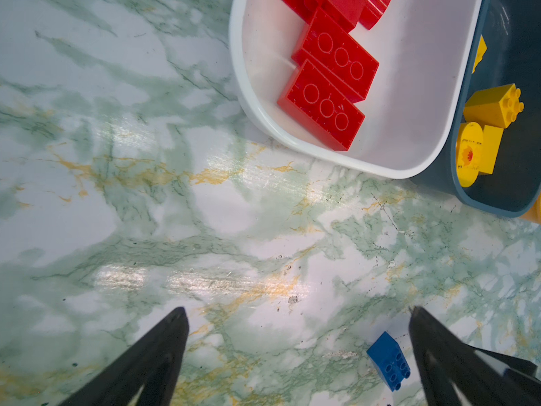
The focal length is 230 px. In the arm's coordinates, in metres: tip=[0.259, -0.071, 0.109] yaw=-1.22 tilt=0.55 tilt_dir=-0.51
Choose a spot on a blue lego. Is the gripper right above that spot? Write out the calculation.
Blue lego: at (389, 365)
Where the gripper would land: (242, 241)
Error right in the image ≈ 0.149 m
Error up in the image ≈ -0.146 m
Image right, in the arm's axes = (cos(yaw), sin(yaw)) = (cos(-1.22), sin(-1.22)) = (0.344, -0.939)
Image up, in the arm's axes = (-sin(yaw), cos(yaw)) = (0.939, 0.344)
Move = error right * image right + error up * image up = 0.149 * (0.344, -0.939) + (-0.146) * (0.939, 0.344) = (-0.086, -0.190) m
Goal = tip + move = (0.259, -0.071) + (-0.086, -0.190) = (0.173, -0.261) m
Distance to move = sqrt((-0.086)^2 + (-0.190)^2) = 0.209 m
Lined up (within 0.02 m)? 0.209 >= 0.02, so no
